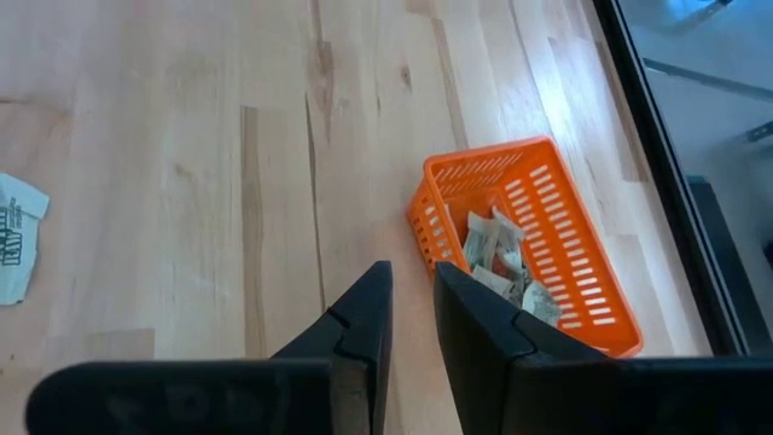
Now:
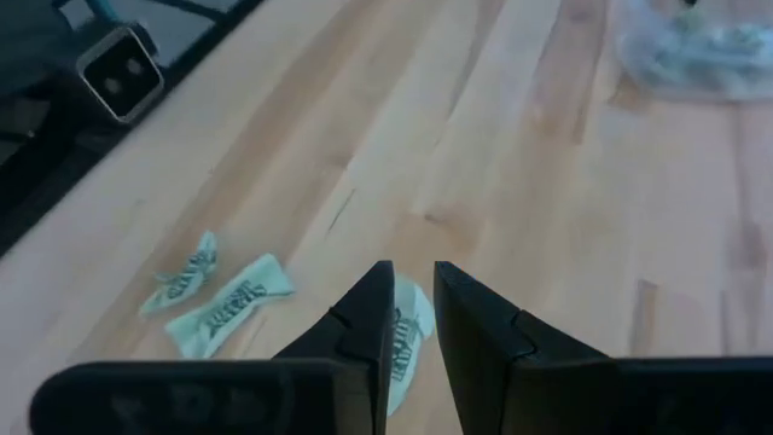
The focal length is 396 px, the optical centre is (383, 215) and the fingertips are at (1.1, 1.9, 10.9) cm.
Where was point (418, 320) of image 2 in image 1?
[17, 204]
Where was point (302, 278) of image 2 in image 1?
out of view
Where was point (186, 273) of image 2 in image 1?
out of view
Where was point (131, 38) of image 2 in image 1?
out of view
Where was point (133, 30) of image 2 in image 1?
out of view
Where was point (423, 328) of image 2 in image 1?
[30, 210]
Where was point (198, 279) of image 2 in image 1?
out of view
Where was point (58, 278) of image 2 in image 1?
out of view
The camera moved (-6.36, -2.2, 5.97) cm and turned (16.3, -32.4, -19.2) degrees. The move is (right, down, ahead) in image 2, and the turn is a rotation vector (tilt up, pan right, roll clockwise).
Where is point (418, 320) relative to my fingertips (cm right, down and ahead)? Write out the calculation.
Match in image 1: (17, 204)
Lens distortion: small
Without the rotation = (17, 204) rotated by (-16.3, 32.4, 19.2) degrees = (309, 249)
Disparity in x = 309 - 418 = -109 px
Pixels from centre = 309 - 383 = -74 px
Depth = (focal length * move right - pixels from centre * move ahead) / disparity = (396 * (-6.36) - (-74) * 5.97) / (-109) = (-2518.56 - (-441.78)) / (-109) = -2076.78 / (-109) = 19.1 cm
Right of the camera = (x - centre x) * depth / focal length = (418 - 383) * 19.1 / 396 = 1.7 cm
Down from the camera = (y - centre y) * depth / focal length = (320 - 215) * 19.1 / 396 = 5.1 cm
From the fingertips = (right, down, depth) - fingertips = (1.7, 5.1, 19.1) - (1.1, 1.9, 10.9) = (0.6, 3.2, 8.2) cm
Between the fingers? no
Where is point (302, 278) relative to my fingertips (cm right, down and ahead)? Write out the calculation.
Match in image 1: out of view, so can't triangulate
Depth ≈ 20.8 cm
Right of the camera = (x - centre x) * depth / focal length = (302 - 383) * 20.8 / 396 = -4.3 cm
Down from the camera = (y - centre y) * depth / focal length = (278 - 215) * 20.8 / 396 = 3.3 cm
From the fingertips = (right, down, depth) - fingertips = (-4.3, 3.3, 20.8) - (1.1, 1.9, 10.9) = (-5.4, 1.4, 9.9) cm
Between the fingers? no
